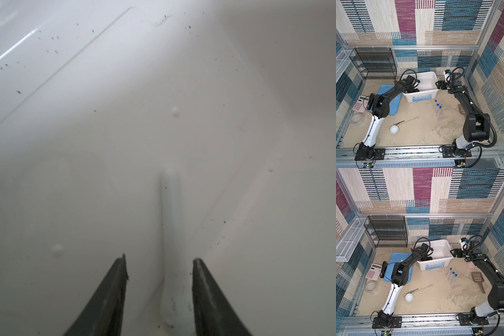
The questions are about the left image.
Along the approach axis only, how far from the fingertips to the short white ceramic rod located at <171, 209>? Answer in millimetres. 44 mm
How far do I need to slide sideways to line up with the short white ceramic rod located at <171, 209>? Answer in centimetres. Right: 1.0 cm
